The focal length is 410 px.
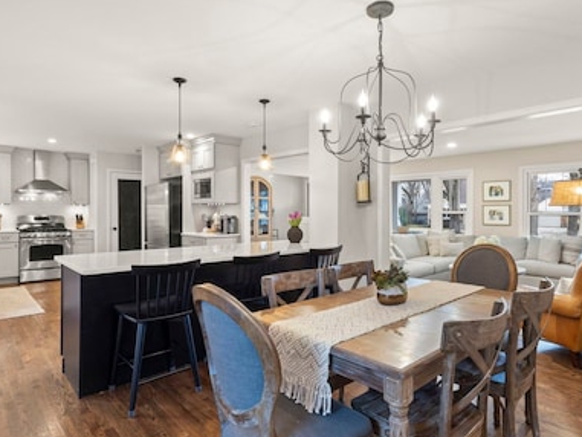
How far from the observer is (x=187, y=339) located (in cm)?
297

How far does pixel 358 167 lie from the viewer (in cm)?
453

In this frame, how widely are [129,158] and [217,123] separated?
11.1ft

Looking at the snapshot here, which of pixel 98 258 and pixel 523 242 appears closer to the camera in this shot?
pixel 98 258

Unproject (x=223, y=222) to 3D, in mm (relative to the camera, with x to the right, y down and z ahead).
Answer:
(-1003, 54, 6206)

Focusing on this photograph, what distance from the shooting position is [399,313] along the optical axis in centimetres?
198

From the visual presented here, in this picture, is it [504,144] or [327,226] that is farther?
[504,144]

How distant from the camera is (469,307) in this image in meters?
2.12

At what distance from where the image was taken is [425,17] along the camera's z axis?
7.91 ft

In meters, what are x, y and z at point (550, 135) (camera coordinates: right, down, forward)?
(3.75, -1.20, 5.77)

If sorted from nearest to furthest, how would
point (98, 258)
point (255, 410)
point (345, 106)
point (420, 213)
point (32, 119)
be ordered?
1. point (255, 410)
2. point (98, 258)
3. point (345, 106)
4. point (32, 119)
5. point (420, 213)

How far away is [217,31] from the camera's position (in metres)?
2.62

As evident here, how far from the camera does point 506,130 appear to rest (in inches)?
216

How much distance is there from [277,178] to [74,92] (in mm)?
6331

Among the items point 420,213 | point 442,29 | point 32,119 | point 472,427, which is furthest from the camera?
point 420,213

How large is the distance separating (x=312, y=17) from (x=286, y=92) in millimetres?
1524

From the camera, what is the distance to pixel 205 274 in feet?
10.8

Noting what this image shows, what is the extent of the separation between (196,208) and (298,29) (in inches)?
171

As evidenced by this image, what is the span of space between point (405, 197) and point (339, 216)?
468 centimetres

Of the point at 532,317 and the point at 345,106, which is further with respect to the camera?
the point at 345,106

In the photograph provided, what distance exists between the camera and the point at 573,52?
2.86 meters

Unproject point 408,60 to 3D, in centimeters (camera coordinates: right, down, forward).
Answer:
(92, -123, 313)

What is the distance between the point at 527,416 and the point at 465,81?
2571 millimetres
